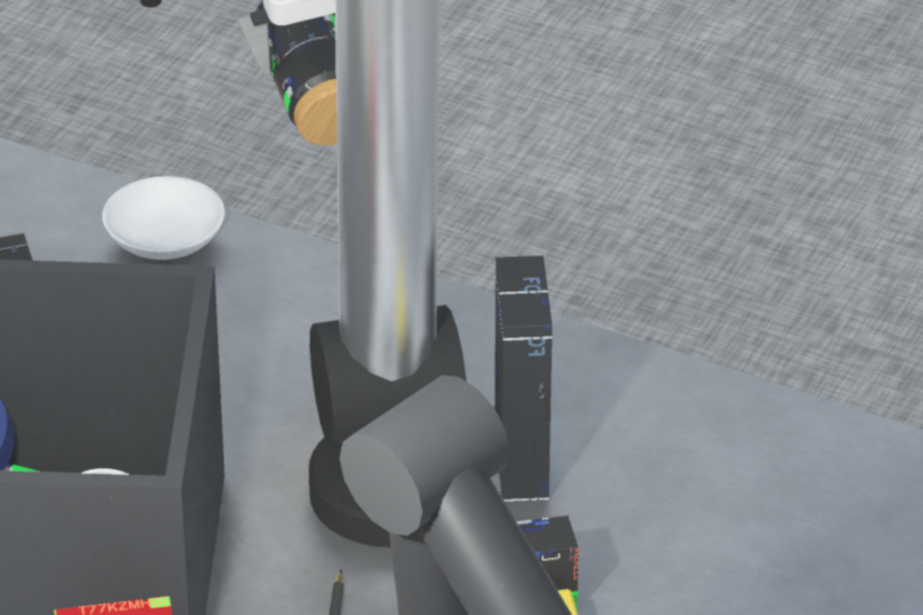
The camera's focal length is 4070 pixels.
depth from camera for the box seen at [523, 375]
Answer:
3.21 m
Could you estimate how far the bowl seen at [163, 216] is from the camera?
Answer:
3.58 m
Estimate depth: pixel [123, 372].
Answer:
3.24 m
